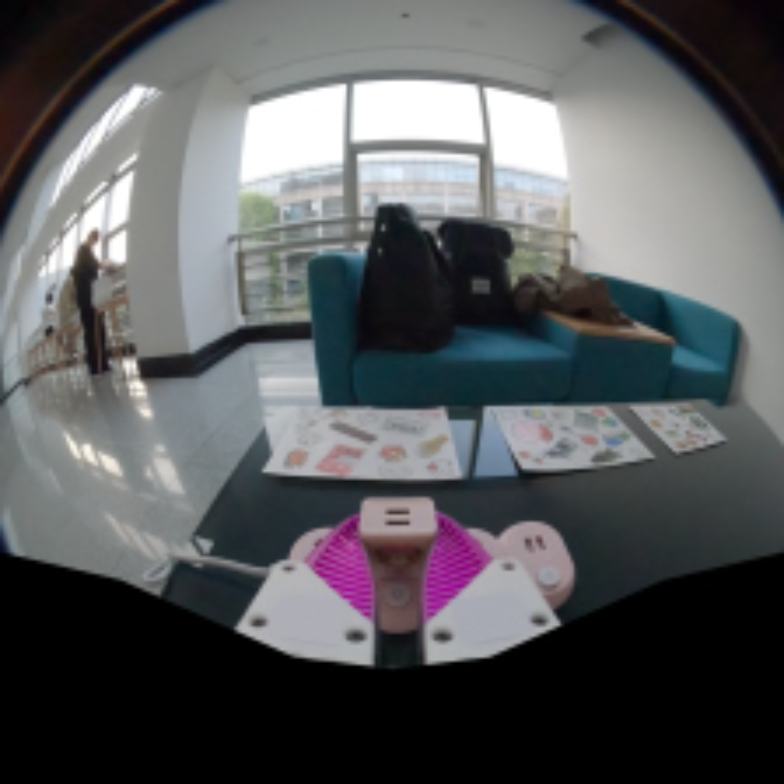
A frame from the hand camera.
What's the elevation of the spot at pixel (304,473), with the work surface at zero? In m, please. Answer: around 0.000 m
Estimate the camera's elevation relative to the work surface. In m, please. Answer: around 0.212 m
